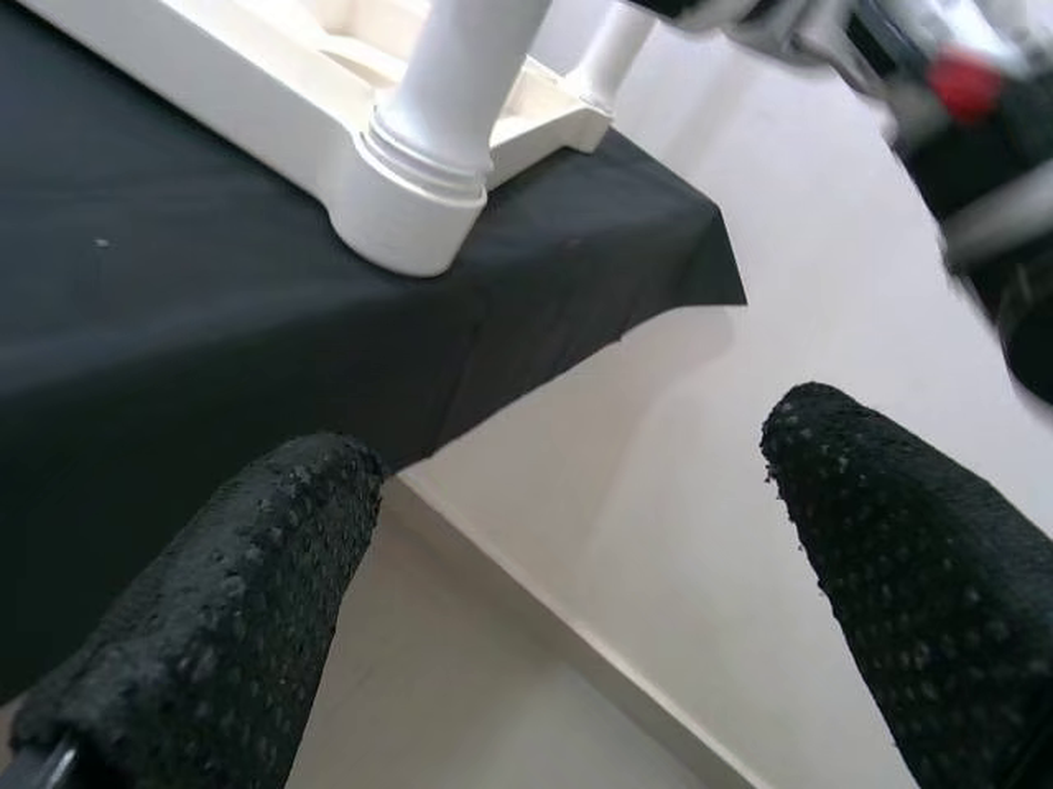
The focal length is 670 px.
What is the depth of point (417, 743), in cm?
80.0
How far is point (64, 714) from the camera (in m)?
0.050
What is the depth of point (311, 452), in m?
0.084
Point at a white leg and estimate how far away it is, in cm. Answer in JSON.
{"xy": [616, 45], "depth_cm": 54.2}
